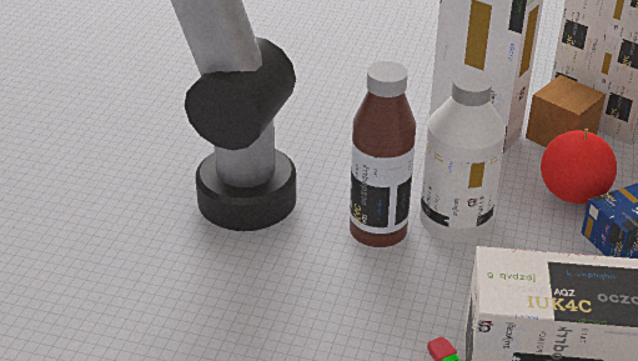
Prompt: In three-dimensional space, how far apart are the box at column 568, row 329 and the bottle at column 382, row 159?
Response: 192 millimeters

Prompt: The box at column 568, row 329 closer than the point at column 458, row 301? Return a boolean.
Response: true

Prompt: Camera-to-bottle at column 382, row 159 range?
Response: 679 millimeters

